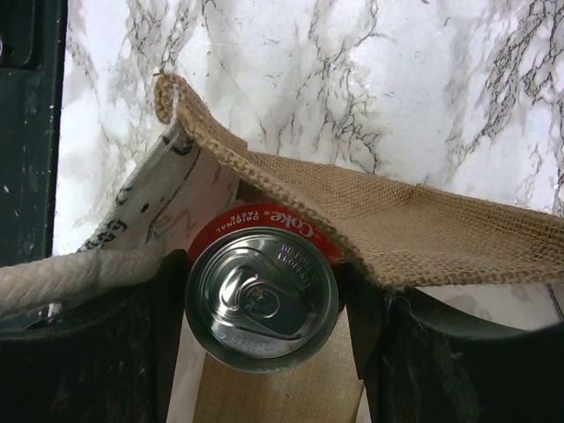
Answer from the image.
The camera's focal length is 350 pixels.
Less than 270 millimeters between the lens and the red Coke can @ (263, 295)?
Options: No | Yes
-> Yes
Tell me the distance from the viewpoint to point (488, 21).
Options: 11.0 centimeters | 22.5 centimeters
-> 22.5 centimeters
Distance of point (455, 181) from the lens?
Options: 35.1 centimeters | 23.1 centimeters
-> 23.1 centimeters
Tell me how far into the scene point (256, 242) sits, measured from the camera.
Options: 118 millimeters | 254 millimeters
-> 118 millimeters
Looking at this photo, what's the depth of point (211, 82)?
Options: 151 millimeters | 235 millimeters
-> 235 millimeters
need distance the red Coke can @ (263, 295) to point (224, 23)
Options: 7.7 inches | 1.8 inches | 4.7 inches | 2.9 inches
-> 7.7 inches
